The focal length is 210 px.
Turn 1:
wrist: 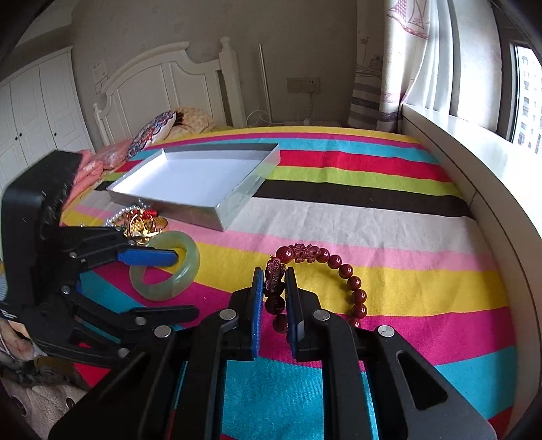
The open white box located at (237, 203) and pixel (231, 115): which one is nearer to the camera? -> The open white box located at (237, 203), by the look of it.
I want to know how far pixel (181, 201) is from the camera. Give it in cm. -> About 27.4 centimeters.
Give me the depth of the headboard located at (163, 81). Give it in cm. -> Estimated at 98.9 centimeters.
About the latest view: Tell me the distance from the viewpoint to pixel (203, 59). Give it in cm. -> The depth is 89.1 centimeters.
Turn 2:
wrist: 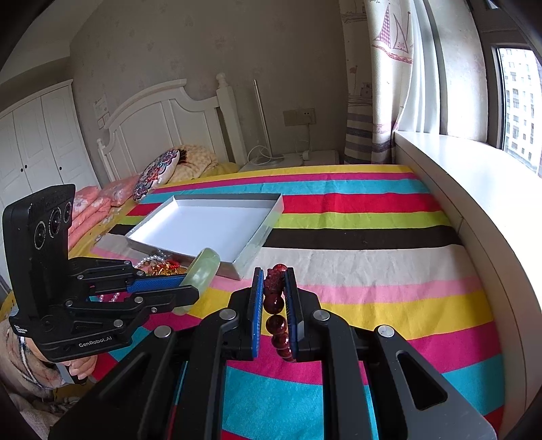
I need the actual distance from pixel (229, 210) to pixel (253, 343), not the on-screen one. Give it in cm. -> About 35.4 centimeters.
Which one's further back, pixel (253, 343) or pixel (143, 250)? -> Pixel (143, 250) is the more distant one.
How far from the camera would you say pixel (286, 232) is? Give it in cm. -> 31.9 centimeters, roughly.
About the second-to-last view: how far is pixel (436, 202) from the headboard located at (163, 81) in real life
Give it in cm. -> Looks like 151.0 centimeters.
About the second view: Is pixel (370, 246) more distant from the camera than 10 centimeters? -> Yes.
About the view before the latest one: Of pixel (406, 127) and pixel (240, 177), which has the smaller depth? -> Pixel (240, 177) is closer.
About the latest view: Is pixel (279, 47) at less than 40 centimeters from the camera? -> No.
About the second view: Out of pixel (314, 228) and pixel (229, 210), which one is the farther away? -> The farther one is pixel (229, 210).
